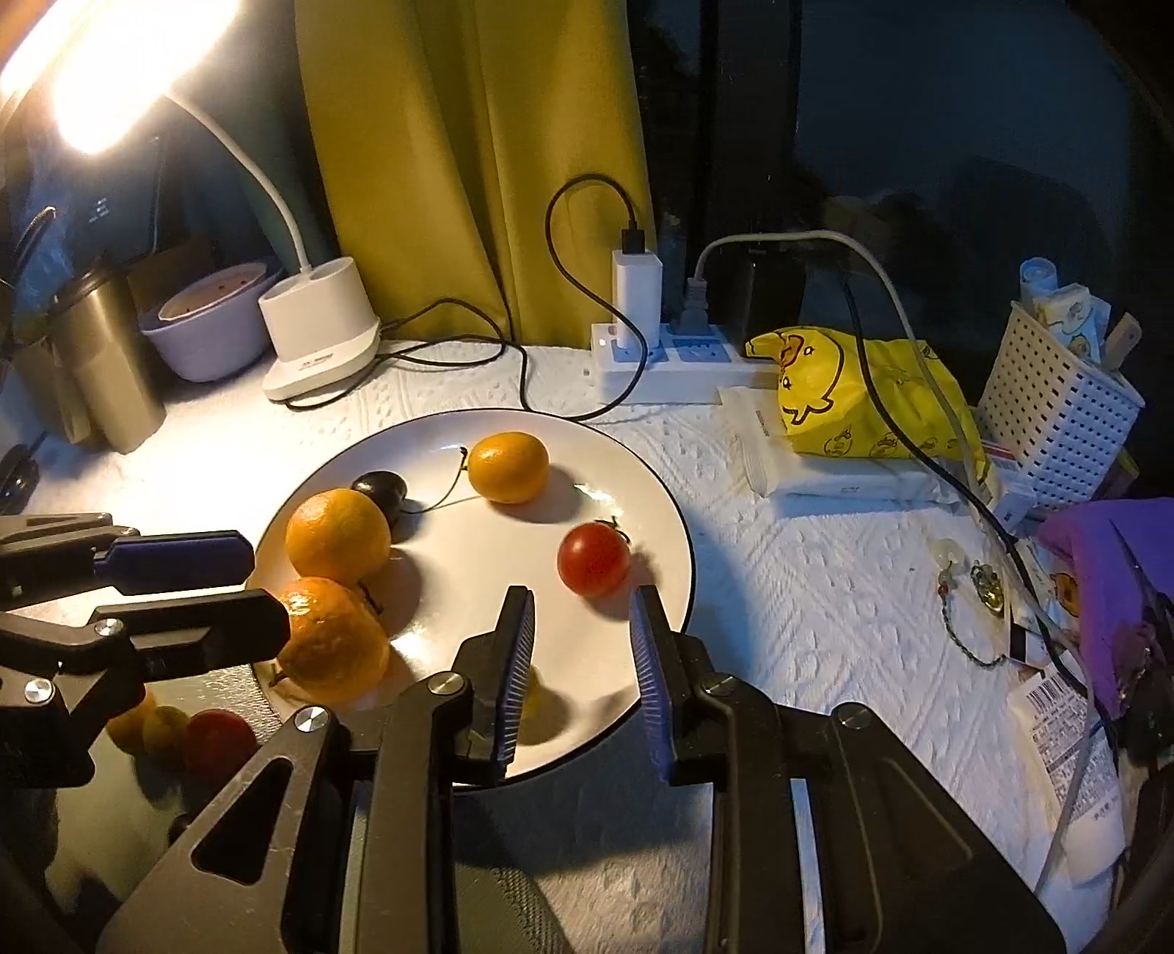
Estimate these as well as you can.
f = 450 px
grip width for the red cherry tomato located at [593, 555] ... 1.0in
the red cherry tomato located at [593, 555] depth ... 6.1in
